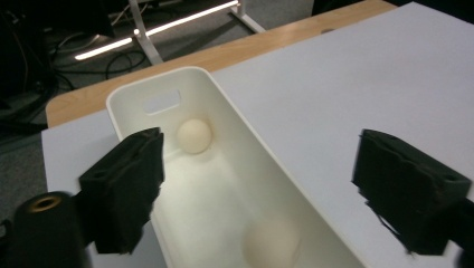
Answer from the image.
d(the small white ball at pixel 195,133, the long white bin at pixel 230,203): 8.6 cm
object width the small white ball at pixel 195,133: 4.0 cm
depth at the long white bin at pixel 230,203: 25.5 cm
